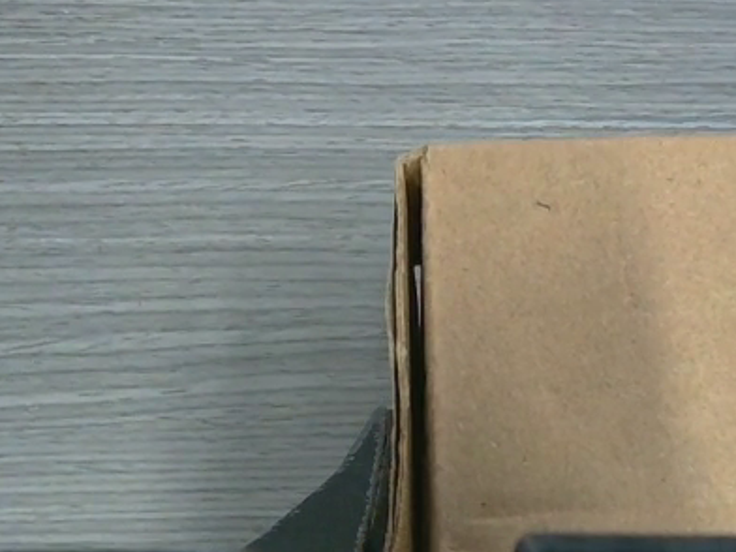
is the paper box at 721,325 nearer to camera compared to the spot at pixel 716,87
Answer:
yes
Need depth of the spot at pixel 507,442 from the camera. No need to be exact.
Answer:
7 centimeters
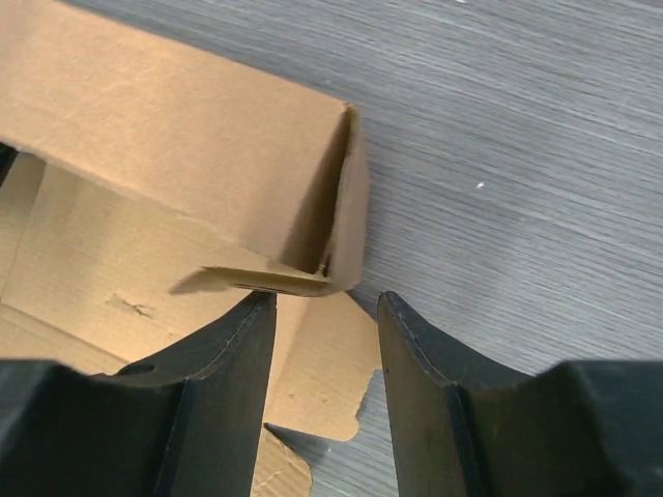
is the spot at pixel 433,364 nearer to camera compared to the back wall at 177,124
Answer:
yes
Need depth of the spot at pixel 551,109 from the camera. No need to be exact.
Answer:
19 centimeters
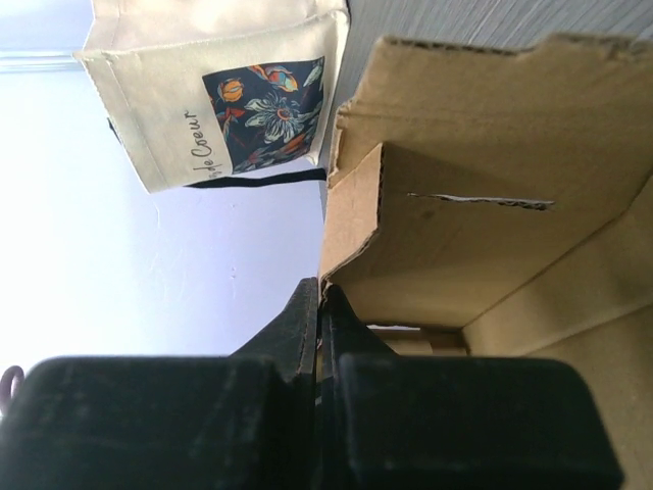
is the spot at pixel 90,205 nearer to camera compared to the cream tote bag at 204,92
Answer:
no
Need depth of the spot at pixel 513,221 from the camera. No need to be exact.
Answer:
12 centimeters
